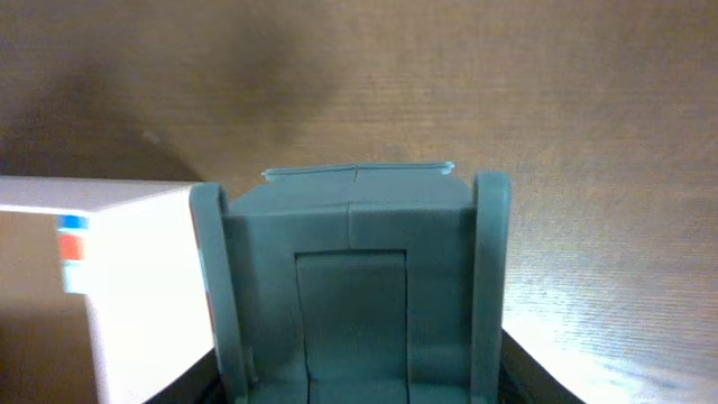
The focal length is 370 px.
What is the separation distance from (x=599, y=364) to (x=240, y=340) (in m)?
0.281

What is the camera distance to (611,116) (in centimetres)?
22.4

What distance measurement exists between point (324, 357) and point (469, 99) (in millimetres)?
205

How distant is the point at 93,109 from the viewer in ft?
0.831

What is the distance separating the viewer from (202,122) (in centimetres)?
24.8

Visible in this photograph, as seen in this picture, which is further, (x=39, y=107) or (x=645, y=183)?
(x=39, y=107)

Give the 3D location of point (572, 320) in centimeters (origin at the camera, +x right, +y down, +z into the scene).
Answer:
(14.8, 8.2, 24.7)

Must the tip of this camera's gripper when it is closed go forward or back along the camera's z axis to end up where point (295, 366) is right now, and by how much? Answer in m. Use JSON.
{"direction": "back", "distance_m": 0.029}

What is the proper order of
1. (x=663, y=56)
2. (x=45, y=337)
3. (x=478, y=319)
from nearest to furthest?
(x=478, y=319)
(x=663, y=56)
(x=45, y=337)

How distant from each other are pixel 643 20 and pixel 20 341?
19.48 inches

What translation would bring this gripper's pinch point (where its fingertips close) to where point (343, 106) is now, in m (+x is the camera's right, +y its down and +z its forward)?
(-0.008, -0.097, 0.143)

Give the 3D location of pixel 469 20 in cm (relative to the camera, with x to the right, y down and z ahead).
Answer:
(7.0, -11.1, 22.3)

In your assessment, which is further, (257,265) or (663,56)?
(663,56)

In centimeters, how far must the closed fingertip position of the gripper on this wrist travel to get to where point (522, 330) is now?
20.2

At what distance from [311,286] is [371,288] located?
10mm

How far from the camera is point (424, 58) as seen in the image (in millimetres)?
229

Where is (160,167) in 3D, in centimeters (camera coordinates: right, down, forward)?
(-13.8, -2.3, 25.6)

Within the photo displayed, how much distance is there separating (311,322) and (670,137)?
0.870 ft

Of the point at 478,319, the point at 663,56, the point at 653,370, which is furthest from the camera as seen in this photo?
the point at 653,370

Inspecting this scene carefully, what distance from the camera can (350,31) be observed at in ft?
0.755

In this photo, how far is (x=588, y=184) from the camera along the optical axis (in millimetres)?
232

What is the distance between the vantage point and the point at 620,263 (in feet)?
0.781

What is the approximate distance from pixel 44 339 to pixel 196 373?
32.0 centimetres

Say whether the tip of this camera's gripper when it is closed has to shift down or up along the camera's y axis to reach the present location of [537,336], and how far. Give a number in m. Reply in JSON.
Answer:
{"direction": "down", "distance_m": 0.059}

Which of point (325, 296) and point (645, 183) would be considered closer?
point (325, 296)

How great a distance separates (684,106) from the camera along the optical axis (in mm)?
220

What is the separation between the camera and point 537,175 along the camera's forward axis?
0.234 metres
